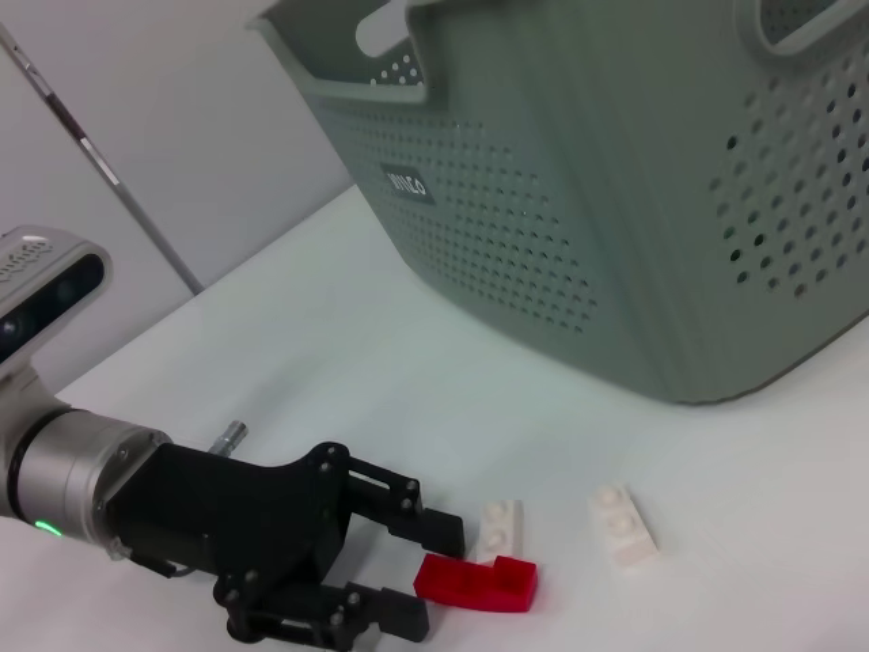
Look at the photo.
How wide does the hand have to open to take the small white block located at (629,544), in millimetres? Leave out the unit.
16
The small black label located at (405,182) or the small white block located at (629,544), farther from camera?
small black label
In the real world, how long is the small white block located at (629,544), in millimetres? Leave out the unit.
32
